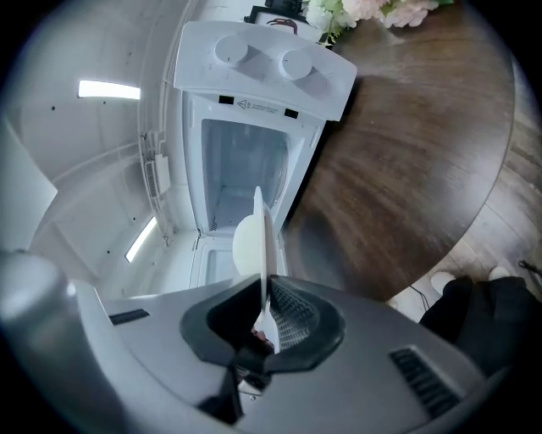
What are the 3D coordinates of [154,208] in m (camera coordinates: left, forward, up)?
(3.111, 2.750, 0.179)

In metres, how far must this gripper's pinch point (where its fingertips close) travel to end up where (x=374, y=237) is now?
0.136

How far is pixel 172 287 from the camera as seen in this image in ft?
8.838

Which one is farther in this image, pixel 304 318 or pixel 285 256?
pixel 285 256

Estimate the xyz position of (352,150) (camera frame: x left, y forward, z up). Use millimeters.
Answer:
(-124, 162, 97)

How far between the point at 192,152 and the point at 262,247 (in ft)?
0.696

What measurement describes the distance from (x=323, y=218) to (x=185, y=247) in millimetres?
4498

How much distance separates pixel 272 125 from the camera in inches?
7.46

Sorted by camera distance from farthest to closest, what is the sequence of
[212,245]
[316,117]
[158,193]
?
[158,193]
[212,245]
[316,117]

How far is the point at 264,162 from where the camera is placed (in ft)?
1.644

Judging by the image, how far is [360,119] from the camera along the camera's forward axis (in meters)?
0.141

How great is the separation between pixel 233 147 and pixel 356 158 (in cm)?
42.9

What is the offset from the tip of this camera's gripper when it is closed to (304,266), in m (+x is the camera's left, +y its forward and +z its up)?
(-0.083, 0.165, -0.063)

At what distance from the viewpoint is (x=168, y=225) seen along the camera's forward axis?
3529mm

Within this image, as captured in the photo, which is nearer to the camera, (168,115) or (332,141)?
(332,141)

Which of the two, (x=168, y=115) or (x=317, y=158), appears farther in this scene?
(x=168, y=115)

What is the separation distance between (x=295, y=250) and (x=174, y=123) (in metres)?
3.858

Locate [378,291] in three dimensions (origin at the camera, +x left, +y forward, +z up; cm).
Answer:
(-12.6, 10.9, -8.9)

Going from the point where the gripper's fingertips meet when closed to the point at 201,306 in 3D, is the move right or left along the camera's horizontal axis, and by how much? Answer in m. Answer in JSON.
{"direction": "left", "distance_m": 0.028}

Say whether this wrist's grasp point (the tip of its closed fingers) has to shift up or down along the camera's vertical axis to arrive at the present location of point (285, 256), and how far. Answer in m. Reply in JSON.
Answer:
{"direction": "down", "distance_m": 0.070}

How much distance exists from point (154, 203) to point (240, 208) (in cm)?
373.1

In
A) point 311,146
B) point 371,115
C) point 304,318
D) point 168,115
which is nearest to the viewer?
point 304,318

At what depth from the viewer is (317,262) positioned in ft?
0.757

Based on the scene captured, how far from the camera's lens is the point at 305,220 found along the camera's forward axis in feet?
0.942

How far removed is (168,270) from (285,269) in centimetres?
422.1

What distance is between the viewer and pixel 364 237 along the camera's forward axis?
0.465ft

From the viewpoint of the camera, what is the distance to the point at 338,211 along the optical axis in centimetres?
19.1
